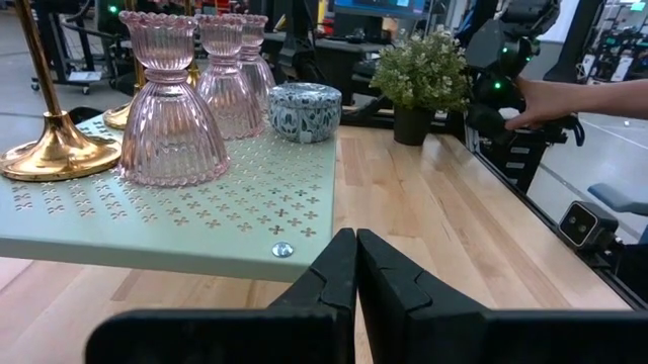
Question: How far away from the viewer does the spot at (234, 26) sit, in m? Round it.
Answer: The spot at (234, 26) appears at a camera distance of 0.26 metres.

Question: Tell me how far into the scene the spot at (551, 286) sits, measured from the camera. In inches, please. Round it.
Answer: The spot at (551, 286) is at a depth of 13 inches.

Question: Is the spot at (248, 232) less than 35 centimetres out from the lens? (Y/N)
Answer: Y

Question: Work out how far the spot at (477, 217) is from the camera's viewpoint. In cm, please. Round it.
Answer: The distance between the lens and the spot at (477, 217) is 45 centimetres.

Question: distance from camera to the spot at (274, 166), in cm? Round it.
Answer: Seen from the camera, the spot at (274, 166) lies at a depth of 23 centimetres.

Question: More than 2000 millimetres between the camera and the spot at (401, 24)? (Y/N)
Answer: N

